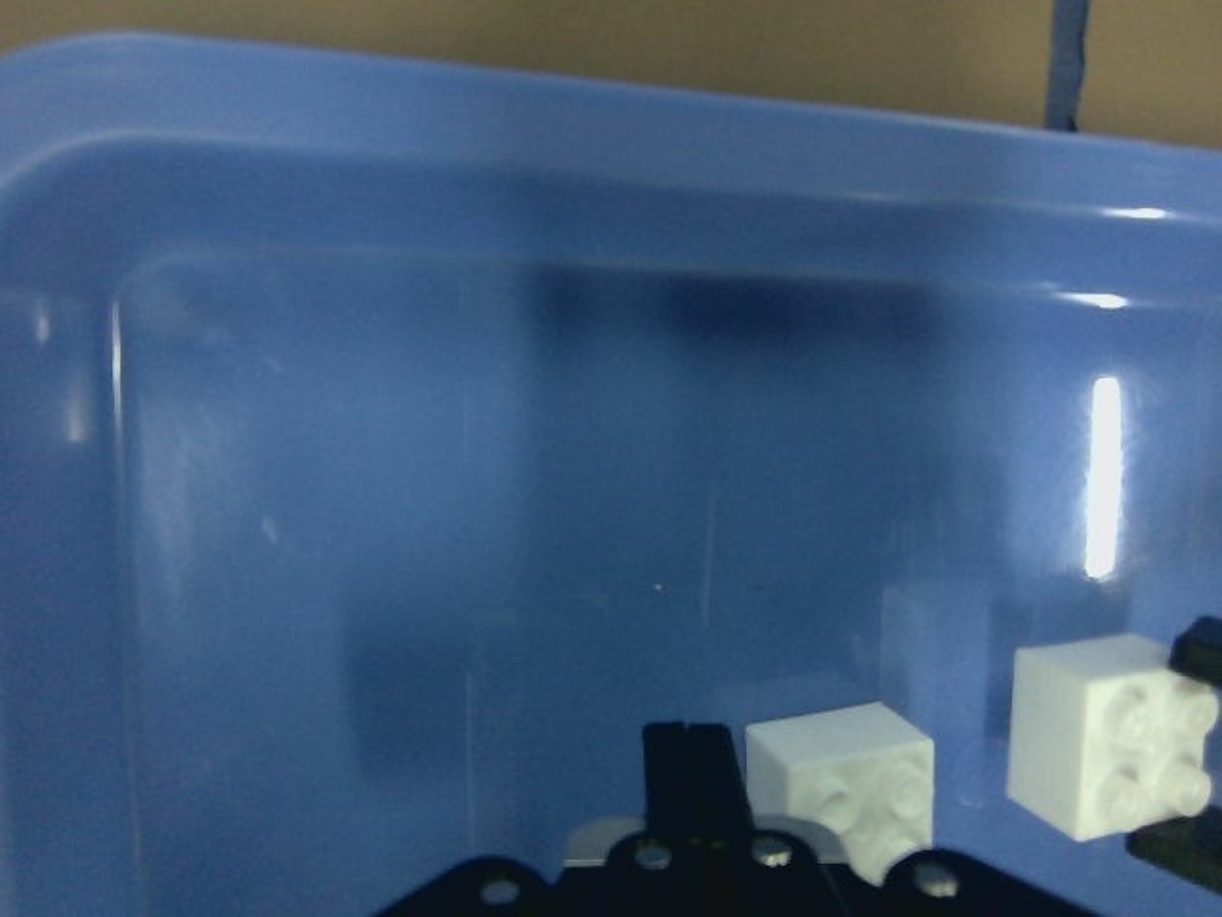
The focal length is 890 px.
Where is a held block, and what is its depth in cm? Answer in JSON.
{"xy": [1106, 734], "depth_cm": 17.8}
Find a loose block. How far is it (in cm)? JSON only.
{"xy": [842, 765], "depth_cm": 16.8}
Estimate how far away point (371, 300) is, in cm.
15.1
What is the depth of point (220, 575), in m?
0.150
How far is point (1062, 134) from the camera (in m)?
0.153
